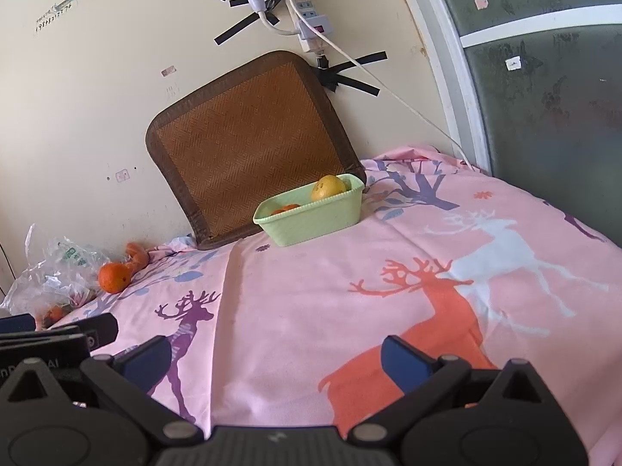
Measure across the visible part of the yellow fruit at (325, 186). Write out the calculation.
Real span ≈ 5.6 cm
Opposite edges: (311, 191), (342, 181)
Apparent span = √((342 − 311)² + (191 − 181)²) = 33 px
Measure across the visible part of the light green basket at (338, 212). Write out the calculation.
Real span ≈ 15.0 cm
Opposite edges: (261, 226), (361, 195)
Apparent span = √((361 − 261)² + (226 − 195)²) = 105 px
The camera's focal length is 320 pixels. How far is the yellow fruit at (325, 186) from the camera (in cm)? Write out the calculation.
Depth = focal length × real span ÷ apparent span = 320 × 5.6 ÷ 33 = 54.3 cm
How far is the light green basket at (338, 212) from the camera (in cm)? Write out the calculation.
Depth = focal length × real span ÷ apparent span = 320 × 15.0 ÷ 105 = 45.7 cm
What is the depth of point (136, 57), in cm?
55.7
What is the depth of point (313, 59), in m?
0.568
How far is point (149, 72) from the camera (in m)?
0.575
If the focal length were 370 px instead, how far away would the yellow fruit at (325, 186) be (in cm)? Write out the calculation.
Depth = focal length × real span ÷ apparent span = 370 × 5.6 ÷ 33 = 62.8 cm
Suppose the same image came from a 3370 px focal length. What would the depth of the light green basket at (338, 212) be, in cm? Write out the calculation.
Depth = focal length × real span ÷ apparent span = 3370 × 15.0 ÷ 105 = 481.4 cm
